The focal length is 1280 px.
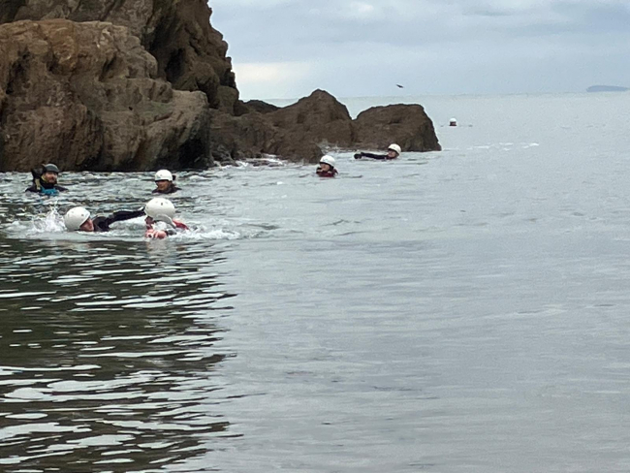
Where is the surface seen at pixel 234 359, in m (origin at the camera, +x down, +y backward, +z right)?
(1.07, -11.25, -0.71)

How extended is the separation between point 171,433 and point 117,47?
37813 mm

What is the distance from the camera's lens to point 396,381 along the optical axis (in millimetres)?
10195

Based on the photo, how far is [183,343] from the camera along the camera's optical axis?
12.0 meters

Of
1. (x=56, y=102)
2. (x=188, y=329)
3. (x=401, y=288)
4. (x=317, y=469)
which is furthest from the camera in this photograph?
(x=56, y=102)

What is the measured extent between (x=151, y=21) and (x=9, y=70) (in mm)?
12923

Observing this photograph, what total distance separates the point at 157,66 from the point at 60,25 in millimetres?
7910

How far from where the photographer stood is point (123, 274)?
17.4m

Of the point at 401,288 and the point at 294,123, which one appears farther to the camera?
the point at 294,123

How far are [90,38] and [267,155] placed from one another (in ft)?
34.6

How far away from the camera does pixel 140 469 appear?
7633 millimetres

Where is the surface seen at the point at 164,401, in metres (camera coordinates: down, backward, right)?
(1.22, -9.45, -1.11)

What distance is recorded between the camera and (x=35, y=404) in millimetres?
9359

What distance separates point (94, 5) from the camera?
51938 millimetres

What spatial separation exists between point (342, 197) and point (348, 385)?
2281 centimetres

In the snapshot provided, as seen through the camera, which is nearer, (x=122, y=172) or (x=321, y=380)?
(x=321, y=380)

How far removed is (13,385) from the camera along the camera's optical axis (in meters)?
10.1

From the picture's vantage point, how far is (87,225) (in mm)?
23250

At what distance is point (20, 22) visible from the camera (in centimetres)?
4375

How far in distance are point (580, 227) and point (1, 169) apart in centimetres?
2175

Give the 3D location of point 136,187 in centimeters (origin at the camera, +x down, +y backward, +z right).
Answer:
(-135, -3528, -491)

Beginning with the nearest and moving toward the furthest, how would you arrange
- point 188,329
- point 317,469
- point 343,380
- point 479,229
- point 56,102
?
1. point 317,469
2. point 343,380
3. point 188,329
4. point 479,229
5. point 56,102

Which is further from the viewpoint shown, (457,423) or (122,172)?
(122,172)
